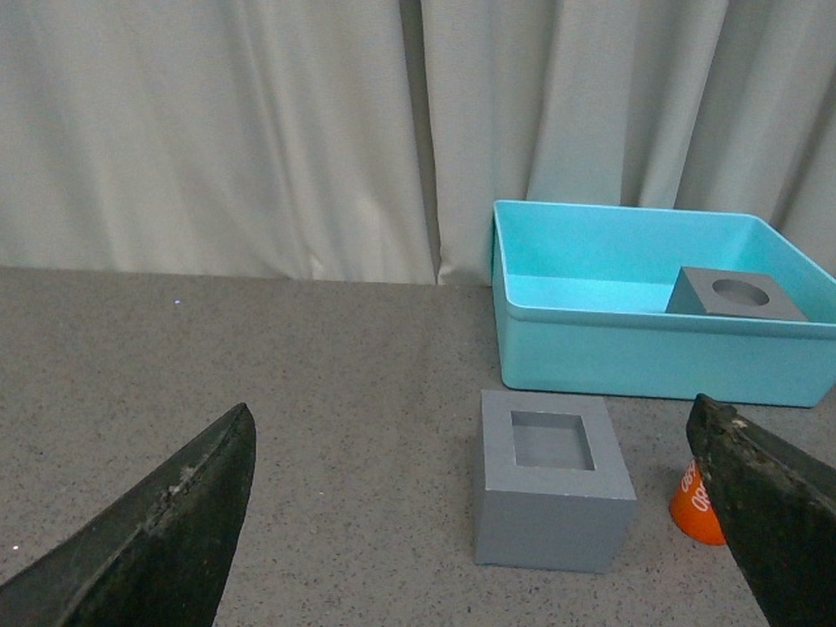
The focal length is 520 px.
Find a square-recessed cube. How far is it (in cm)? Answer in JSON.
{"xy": [553, 489], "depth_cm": 31.5}
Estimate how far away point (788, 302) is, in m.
0.502
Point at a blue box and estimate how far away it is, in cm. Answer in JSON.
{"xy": [584, 273], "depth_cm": 67.2}
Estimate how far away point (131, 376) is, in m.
0.510
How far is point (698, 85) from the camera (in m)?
0.534
